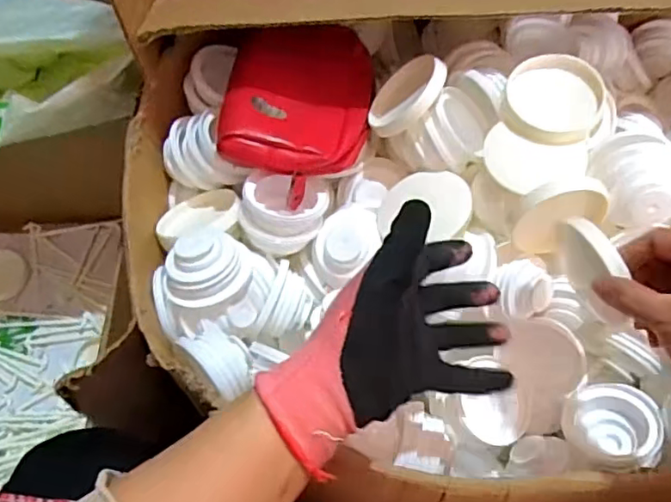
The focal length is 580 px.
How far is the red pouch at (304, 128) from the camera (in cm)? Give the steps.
Edge pixels: (295, 26), (295, 210)
True span ≈ 17.2 cm
Span in the image = 210 − 26 = 184 px
Distance from the camera = focal length × true span ÷ span in the image = 580 × 17.2 ÷ 184 = 54.2 cm
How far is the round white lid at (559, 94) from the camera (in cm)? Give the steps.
Edge pixels: (503, 97), (605, 97)
True span ≈ 8.7 cm
Span in the image = 605 − 503 = 102 px
Distance from the camera = focal length × true span ÷ span in the image = 580 × 8.7 ÷ 102 = 49.5 cm
